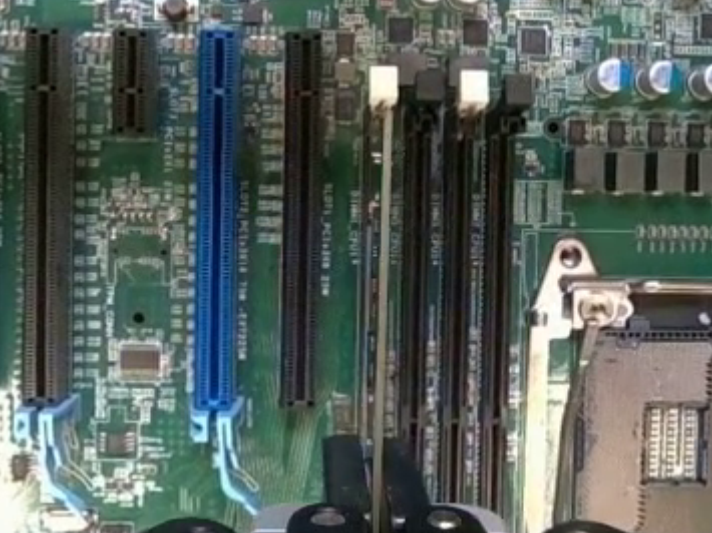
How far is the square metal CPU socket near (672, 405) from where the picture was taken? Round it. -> 21 cm
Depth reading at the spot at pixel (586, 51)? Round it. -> 20 cm
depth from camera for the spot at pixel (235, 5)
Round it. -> 19 cm
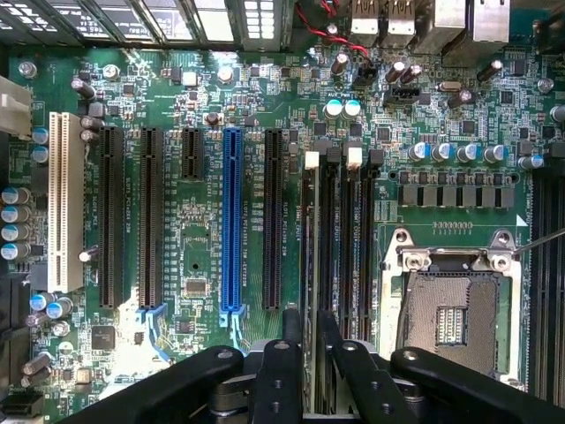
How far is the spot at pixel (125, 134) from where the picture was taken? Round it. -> 18 cm
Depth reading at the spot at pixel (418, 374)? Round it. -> 9 cm
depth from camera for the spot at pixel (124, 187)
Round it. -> 18 cm
